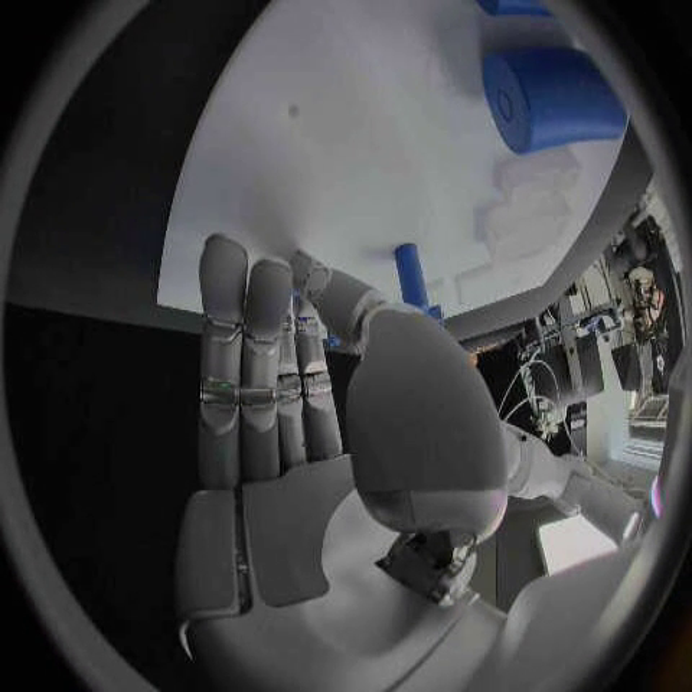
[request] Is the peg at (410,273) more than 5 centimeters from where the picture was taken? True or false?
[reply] true
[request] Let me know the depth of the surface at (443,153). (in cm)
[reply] 6.9 centimeters, roughly.
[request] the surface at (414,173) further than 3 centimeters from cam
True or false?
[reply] true
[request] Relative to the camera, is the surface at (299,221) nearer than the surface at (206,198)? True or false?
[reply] false
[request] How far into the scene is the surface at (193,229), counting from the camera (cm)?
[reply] Roughly 8.2 centimeters from the viewpoint.
